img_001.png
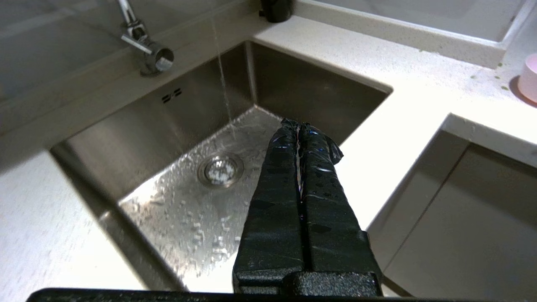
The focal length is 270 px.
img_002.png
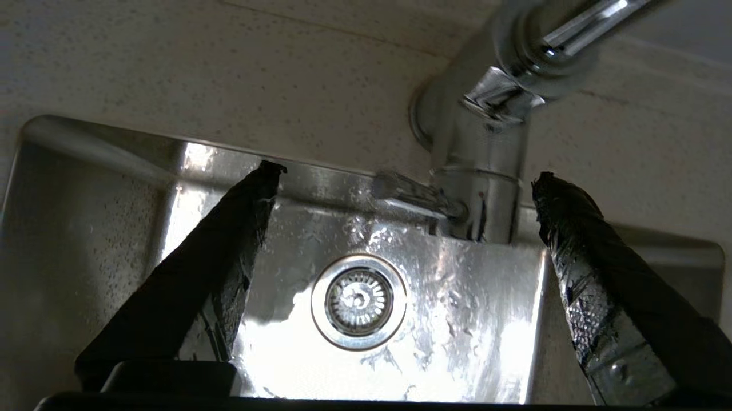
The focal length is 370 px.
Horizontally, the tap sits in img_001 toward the left.
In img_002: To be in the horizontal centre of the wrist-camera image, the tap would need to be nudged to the left.
